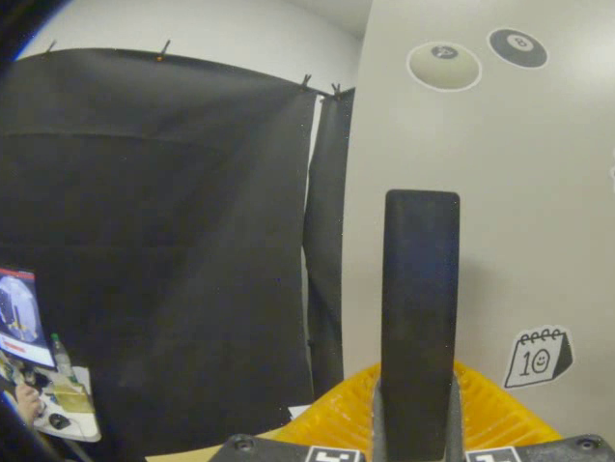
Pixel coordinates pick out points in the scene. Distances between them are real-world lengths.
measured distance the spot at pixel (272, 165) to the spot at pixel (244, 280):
2 ft
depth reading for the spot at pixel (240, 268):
4 ft
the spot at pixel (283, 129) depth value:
4 ft
